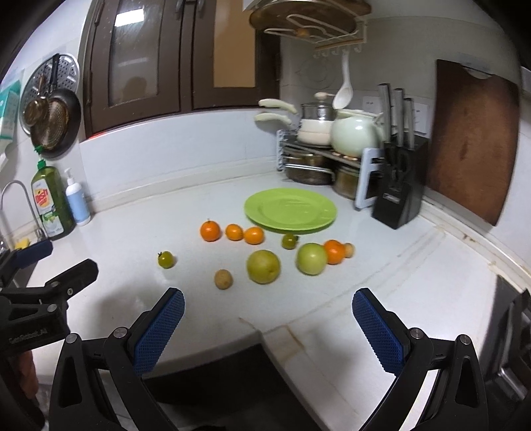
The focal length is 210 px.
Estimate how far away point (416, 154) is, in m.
0.326
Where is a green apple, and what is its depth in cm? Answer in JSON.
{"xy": [262, 264], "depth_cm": 27.6}
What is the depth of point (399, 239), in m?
0.393
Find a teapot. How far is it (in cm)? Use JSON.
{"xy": [356, 129], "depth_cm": 42.9}
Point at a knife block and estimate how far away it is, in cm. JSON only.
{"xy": [397, 205], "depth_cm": 40.7}
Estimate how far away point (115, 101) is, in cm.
44.3
